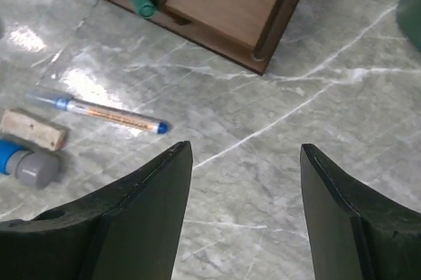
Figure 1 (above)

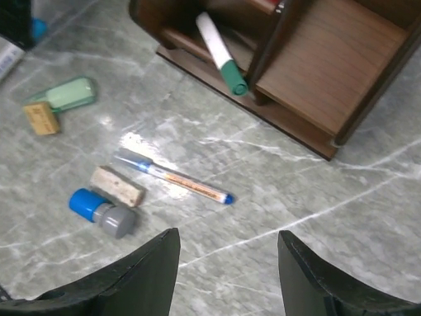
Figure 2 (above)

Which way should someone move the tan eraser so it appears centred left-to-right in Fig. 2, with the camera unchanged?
right
